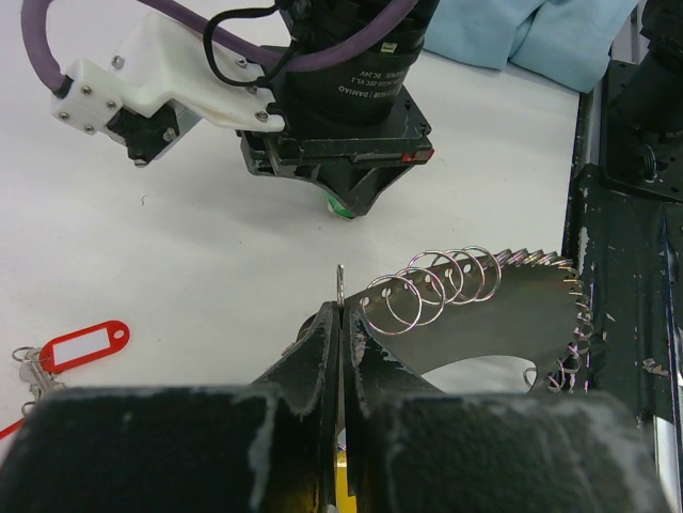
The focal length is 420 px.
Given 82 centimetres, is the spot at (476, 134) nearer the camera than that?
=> yes
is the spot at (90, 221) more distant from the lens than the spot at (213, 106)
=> yes
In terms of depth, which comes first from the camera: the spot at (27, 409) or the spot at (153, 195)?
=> spot at (27, 409)
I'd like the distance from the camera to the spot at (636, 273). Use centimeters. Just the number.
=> 29.5
